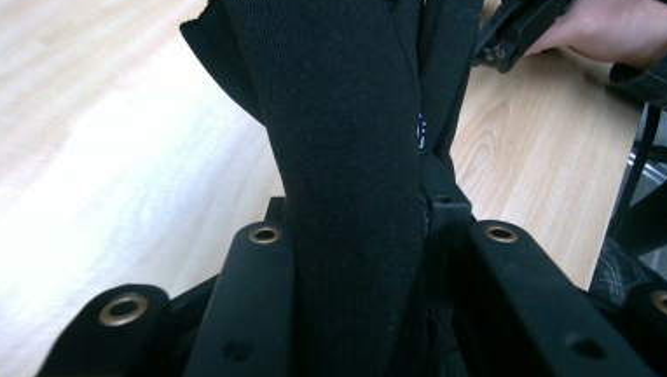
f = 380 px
> So how far is the spot at pixel (212,243) from the spot at pixel (39,332), in metres? Digits only.
0.099
> Less than 0.1 m from the camera: is that where the spot at pixel (145,182) is? Answer yes or no.
no
> Which is further into the scene, the spot at pixel (28,163) or the spot at pixel (653,63)?
spot at pixel (653,63)
> what depth is the spot at pixel (7,222) at
Give it in metres. Digits only.
0.219
> From the camera, how far is the spot at pixel (39,332), in metres? Digits only.
0.204
> depth of the spot at pixel (81,123)
Give it in metres. Digits only.
0.247
> distance the spot at pixel (28,163) and the spot at pixel (7,222)
Give it in metres. Digits only.
0.038
> Please tell me the depth of the spot at pixel (212,243) as seen from the camera. Give it in metres. Digits only.
0.238
